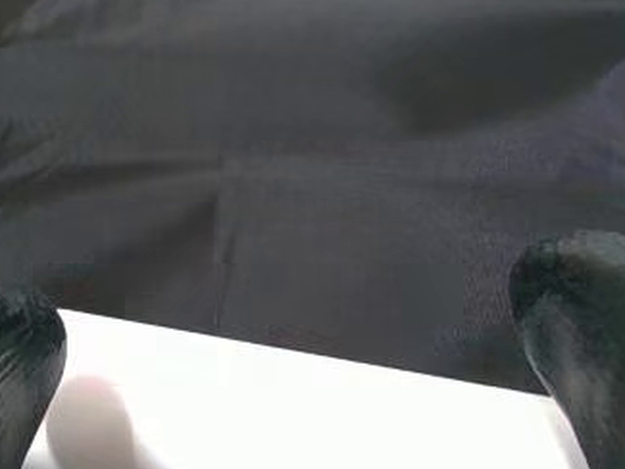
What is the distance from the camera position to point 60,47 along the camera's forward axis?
253mm

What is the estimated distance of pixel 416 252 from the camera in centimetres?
17.7

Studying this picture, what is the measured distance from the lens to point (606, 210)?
190mm

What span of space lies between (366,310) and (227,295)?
0.097ft

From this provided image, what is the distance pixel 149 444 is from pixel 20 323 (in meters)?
0.04

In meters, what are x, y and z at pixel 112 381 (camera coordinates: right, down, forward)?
(-0.033, 0.024, 0.124)

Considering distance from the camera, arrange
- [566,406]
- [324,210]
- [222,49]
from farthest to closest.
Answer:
[222,49] > [324,210] > [566,406]

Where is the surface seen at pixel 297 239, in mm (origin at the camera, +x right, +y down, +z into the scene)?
(-4, 1, 181)

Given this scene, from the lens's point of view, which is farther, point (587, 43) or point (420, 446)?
point (587, 43)

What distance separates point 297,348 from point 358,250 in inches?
1.27

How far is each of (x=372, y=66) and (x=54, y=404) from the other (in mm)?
158

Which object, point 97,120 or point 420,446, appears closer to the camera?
point 420,446

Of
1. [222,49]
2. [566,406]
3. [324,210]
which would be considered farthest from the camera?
[222,49]

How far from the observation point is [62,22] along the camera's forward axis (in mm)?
269

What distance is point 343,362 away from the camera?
12.9 centimetres

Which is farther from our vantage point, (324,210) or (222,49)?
(222,49)

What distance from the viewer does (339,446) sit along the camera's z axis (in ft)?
0.38

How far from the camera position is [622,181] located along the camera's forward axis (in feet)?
0.65

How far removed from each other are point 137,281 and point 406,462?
8.0 cm

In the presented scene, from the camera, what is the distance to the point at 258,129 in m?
0.21

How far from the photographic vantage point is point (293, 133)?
8.41 inches

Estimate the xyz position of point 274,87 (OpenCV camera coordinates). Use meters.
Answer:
(-0.012, -0.044, 0.233)

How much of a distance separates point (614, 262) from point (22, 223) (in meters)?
0.14
